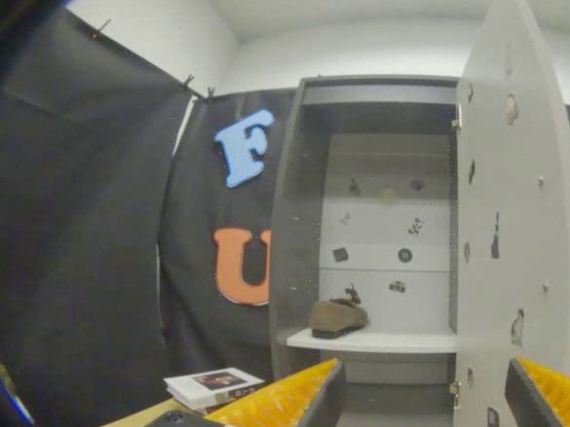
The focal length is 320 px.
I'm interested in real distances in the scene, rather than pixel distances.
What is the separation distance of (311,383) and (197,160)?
1327 millimetres

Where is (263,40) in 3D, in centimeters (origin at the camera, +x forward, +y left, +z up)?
(208.4, 32.6, 145.6)

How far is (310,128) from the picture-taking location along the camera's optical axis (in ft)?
2.36

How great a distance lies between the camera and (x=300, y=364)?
57.7 centimetres

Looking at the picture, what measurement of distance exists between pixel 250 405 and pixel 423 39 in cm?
214.6

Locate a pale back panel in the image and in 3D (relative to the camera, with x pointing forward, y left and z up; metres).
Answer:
(374,179), at (0.820, -0.232, 0.105)

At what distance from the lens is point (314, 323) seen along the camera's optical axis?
54.9 centimetres

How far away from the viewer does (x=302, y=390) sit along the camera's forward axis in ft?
0.37

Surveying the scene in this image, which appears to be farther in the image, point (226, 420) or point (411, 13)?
point (411, 13)

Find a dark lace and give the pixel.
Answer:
[353, 295]

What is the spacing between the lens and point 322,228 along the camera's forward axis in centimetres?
82.9

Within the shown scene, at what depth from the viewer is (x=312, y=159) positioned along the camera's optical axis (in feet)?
2.44

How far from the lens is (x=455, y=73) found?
1.43m

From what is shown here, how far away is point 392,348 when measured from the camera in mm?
468

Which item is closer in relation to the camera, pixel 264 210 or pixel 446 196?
pixel 446 196

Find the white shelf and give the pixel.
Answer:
(374,340)

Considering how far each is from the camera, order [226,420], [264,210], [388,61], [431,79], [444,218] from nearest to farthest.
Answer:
1. [226,420]
2. [431,79]
3. [444,218]
4. [264,210]
5. [388,61]

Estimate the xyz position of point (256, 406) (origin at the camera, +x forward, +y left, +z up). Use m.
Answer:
(0.099, 0.019, -0.078)

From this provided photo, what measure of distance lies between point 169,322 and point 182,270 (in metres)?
0.24

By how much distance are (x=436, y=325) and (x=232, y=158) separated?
102.9 cm
